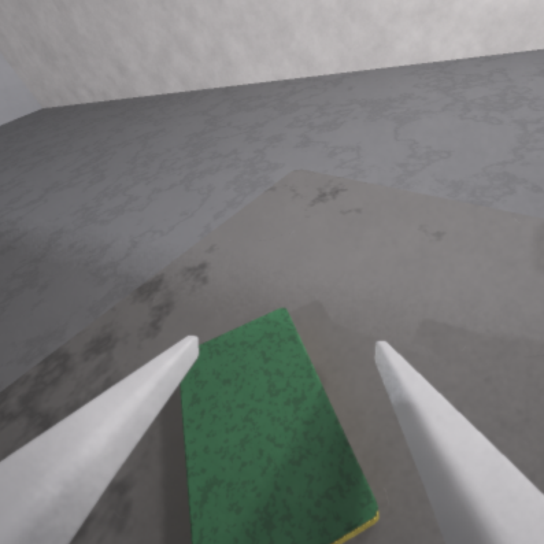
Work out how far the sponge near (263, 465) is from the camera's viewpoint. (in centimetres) approx. 13.1 centimetres
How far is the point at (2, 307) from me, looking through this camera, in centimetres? approx. 32.5 centimetres
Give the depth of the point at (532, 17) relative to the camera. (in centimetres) approx. 43.1 centimetres
